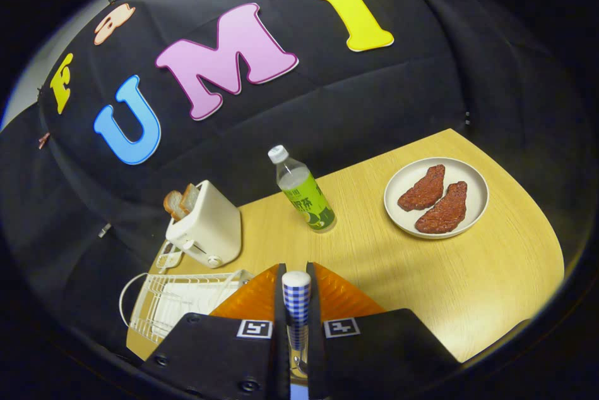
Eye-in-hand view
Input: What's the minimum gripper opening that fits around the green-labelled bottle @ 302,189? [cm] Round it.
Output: ~6 centimeters.
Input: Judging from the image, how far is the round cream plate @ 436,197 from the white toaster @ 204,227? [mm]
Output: ~441 millimeters.
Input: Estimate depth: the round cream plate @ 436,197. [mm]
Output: ~305 millimeters.
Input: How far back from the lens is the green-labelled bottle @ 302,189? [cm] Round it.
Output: ~32 centimeters.
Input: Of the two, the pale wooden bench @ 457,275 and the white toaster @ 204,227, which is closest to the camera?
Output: The pale wooden bench.
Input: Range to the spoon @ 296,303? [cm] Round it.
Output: ~8 centimeters.
